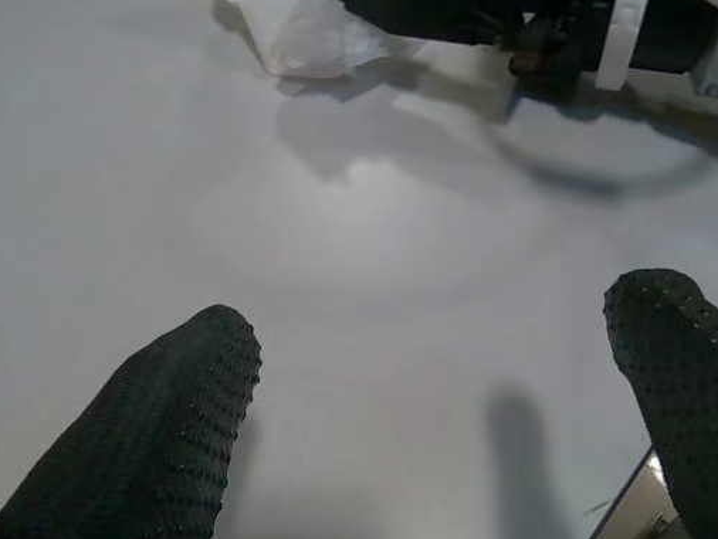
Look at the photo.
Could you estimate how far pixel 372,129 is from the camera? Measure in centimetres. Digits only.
20.0

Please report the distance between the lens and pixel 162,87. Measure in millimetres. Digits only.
209

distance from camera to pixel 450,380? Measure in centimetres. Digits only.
14.7

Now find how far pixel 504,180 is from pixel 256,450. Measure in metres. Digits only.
0.114

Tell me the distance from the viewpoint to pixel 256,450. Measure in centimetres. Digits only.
13.9

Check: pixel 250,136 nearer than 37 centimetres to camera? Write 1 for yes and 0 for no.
1

